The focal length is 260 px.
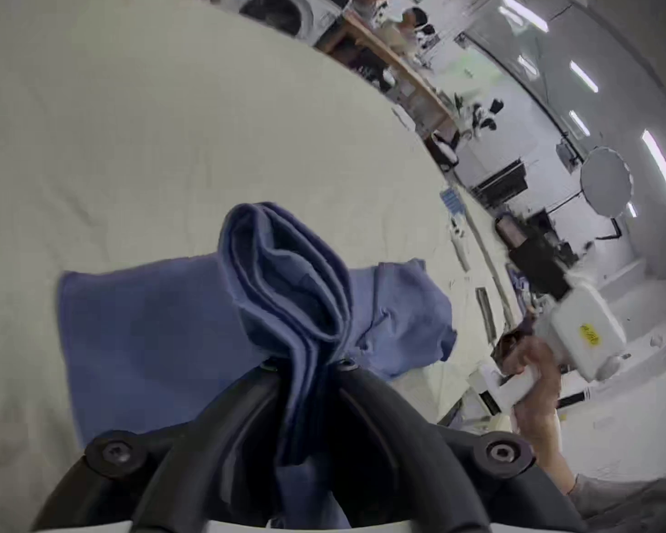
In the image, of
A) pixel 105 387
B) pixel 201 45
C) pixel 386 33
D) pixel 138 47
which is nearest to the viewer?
pixel 105 387

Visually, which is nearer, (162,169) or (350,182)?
(162,169)

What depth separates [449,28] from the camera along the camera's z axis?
4.06 meters

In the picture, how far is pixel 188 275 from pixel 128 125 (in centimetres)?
17.1

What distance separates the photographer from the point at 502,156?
3980 millimetres

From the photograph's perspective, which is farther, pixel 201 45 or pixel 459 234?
pixel 459 234

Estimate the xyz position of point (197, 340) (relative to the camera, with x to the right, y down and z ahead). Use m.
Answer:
(-0.093, 0.054, 0.163)

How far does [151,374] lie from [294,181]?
26.4 centimetres

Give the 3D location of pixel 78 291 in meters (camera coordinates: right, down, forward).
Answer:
(-0.164, 0.023, 0.115)

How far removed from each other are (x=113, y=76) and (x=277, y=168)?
24.7cm

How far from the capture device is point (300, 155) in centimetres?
34.6

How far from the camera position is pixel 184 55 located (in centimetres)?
26.4

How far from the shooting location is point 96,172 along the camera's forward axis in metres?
0.14

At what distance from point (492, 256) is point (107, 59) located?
204.1 cm

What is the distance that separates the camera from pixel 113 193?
0.15m

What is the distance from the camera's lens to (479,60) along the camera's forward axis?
133.56 inches

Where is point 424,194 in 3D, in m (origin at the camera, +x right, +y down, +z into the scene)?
(0.252, -0.189, 0.661)

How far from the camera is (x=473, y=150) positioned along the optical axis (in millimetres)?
4182

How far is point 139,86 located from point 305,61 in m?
0.56

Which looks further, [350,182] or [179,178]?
[350,182]

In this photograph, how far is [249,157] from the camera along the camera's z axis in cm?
27.5

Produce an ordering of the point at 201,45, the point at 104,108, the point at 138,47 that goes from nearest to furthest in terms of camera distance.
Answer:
the point at 104,108, the point at 138,47, the point at 201,45

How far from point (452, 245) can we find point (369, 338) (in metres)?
0.48
